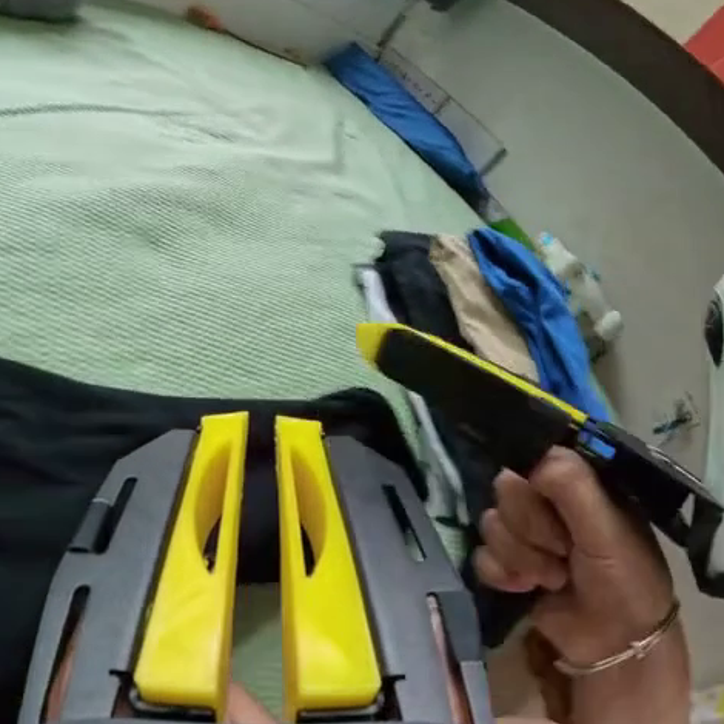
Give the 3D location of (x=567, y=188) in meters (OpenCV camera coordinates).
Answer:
(0.546, -0.460, 1.059)

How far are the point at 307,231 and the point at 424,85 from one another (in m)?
1.13

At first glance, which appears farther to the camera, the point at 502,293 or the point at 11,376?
the point at 502,293

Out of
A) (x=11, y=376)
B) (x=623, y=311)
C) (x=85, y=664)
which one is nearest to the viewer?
(x=85, y=664)

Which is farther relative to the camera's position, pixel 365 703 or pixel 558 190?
pixel 558 190

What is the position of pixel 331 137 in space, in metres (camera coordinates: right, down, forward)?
(-0.040, -0.425, 0.778)

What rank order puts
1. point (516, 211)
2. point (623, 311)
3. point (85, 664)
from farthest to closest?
point (516, 211) → point (623, 311) → point (85, 664)

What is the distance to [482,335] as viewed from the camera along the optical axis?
14.18 inches

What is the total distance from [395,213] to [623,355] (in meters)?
0.68

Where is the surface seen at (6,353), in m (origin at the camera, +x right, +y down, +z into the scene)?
(-0.206, -0.014, 0.198)

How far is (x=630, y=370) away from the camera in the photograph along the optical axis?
971 mm

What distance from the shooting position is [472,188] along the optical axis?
114.3 centimetres

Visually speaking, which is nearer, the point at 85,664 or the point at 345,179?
the point at 85,664

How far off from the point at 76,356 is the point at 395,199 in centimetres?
61.9

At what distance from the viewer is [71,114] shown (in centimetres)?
37.7

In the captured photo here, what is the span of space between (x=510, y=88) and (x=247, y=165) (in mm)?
1016

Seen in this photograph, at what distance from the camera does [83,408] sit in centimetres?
20.9

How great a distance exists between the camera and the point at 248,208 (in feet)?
1.44

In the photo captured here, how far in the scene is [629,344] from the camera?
97.4 cm

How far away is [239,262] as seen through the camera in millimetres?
379

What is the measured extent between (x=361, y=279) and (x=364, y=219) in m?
0.18

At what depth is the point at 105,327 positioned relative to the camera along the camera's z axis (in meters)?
0.26

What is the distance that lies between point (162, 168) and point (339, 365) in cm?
27.4
